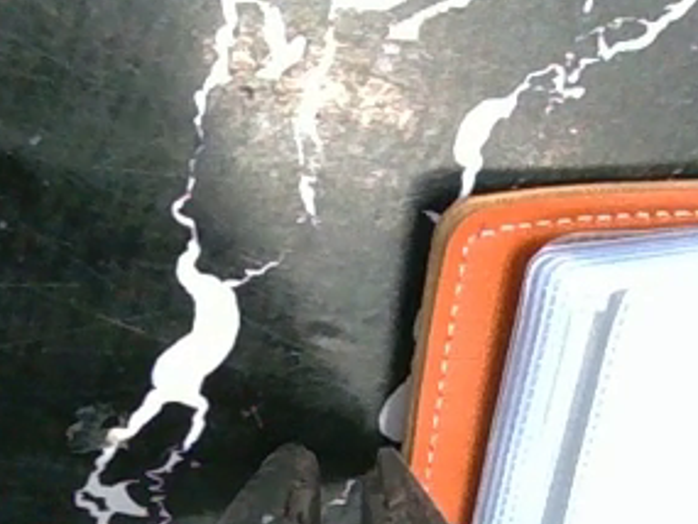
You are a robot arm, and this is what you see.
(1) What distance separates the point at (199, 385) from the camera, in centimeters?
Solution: 13.6 cm
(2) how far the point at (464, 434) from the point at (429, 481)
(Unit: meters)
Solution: 0.008 m
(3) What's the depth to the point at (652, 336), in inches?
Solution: 5.6 in
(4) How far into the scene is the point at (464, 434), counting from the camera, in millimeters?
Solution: 149 mm
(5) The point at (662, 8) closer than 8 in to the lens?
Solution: Yes
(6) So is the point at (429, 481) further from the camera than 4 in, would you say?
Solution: Yes
